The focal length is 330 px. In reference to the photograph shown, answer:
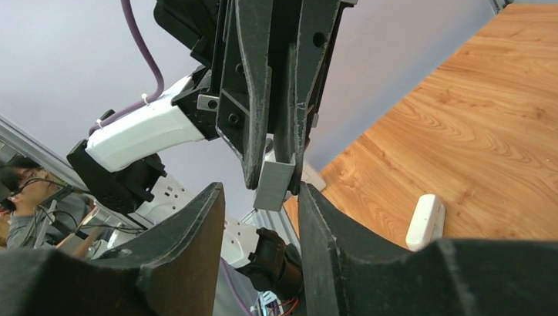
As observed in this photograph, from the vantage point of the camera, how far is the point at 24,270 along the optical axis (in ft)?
0.104

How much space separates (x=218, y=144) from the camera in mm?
816

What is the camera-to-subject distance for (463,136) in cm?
61.8

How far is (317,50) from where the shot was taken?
0.166m

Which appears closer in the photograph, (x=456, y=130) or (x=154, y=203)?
(x=154, y=203)

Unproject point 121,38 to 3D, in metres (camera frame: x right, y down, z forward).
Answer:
(-0.320, -0.243, 0.644)

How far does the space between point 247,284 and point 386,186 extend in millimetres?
370

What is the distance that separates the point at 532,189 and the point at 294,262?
0.391 m

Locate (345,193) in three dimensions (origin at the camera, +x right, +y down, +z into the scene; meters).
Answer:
(0.143, 0.077, 0.728)

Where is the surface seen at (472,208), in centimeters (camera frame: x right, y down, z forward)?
(29.4, 7.7, 52.0)

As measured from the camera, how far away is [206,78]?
0.320 meters

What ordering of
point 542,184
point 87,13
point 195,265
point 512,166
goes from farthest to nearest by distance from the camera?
point 87,13, point 512,166, point 542,184, point 195,265

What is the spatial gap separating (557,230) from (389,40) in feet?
1.739

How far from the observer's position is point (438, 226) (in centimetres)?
51.5

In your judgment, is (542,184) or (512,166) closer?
(542,184)

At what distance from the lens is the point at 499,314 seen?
3.1 cm

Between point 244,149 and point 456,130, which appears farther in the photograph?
point 456,130

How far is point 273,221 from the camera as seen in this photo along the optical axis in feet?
2.715

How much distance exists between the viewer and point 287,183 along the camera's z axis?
137 mm

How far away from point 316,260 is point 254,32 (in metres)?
0.114

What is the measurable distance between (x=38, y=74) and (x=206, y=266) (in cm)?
73.9

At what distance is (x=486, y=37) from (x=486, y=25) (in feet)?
0.179

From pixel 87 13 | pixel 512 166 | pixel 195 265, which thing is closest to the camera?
pixel 195 265
